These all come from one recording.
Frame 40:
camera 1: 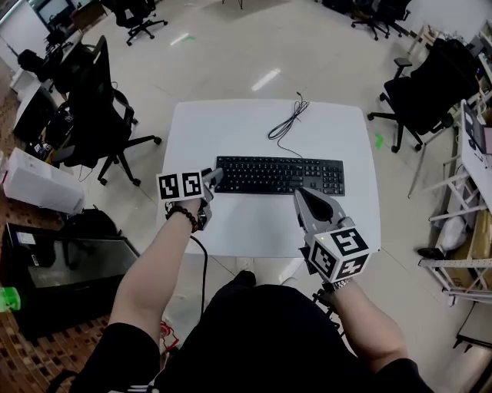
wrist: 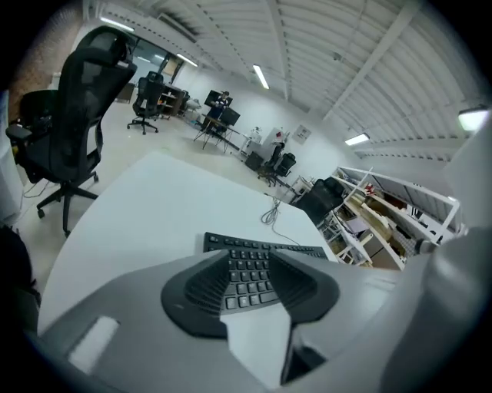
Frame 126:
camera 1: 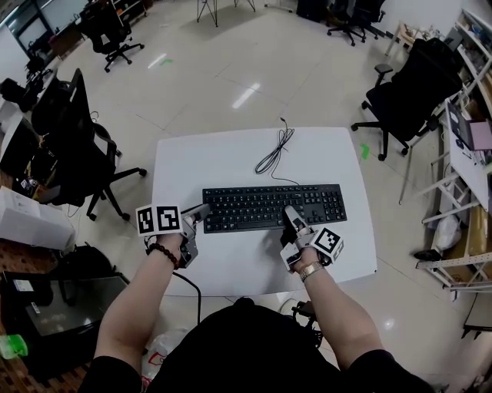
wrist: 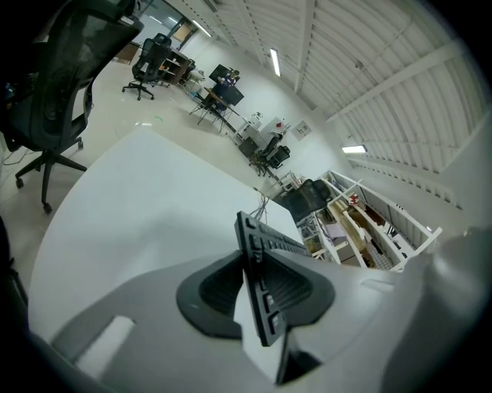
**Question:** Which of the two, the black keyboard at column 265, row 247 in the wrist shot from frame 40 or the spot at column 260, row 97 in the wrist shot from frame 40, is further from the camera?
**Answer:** spot at column 260, row 97 in the wrist shot from frame 40

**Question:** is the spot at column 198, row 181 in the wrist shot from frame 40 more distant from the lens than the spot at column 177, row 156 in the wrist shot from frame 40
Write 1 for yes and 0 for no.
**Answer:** 0

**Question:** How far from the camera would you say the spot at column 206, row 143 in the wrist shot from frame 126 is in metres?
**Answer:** 2.06

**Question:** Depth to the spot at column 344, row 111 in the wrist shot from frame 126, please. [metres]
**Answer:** 1.89

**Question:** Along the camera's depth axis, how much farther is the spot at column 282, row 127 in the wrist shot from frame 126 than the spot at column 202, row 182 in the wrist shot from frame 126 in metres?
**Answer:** 2.91

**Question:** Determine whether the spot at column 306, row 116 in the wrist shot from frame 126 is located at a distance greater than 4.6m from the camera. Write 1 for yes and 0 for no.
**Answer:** 0

